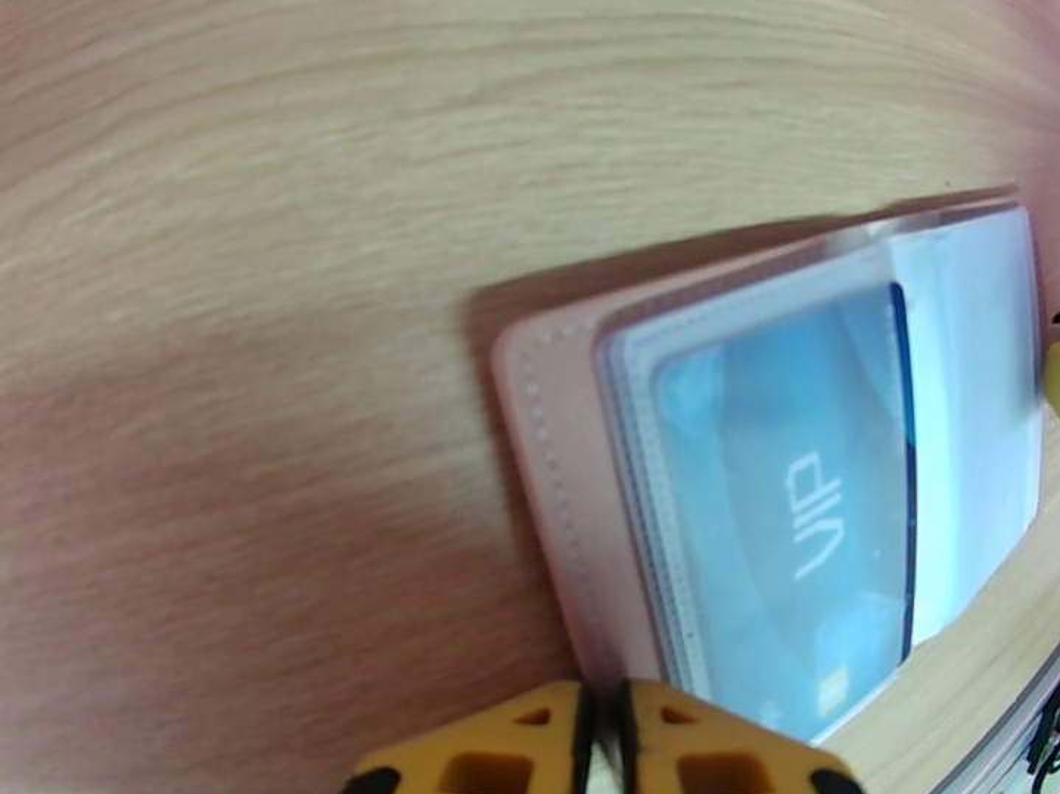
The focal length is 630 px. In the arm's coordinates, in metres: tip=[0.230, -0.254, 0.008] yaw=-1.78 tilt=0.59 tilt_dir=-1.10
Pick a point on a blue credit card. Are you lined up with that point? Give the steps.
Blue credit card: at (783, 420)
Spot straight below the gripper: (597, 690)
Error right in the image: about 0.024 m
Error up in the image: about 0.045 m
Image right, in the arm's axes = (cos(yaw), sin(yaw)) = (cos(-1.78), sin(-1.78)) = (-0.208, -0.978)
Image up, in the arm's axes = (-sin(yaw), cos(yaw)) = (0.978, -0.208)
Move = error right * image right + error up * image up = 0.024 * (-0.208, -0.978) + 0.045 * (0.978, -0.208) = (0.039, -0.033) m
Target = tip + move = (0.230, -0.254) + (0.039, -0.033) = (0.269, -0.287) m
Length of the move = sqrt(0.039^2 + (-0.033)^2) = 0.051 m
Lined up (within 0.02 m)? 0.051 >= 0.02, so no
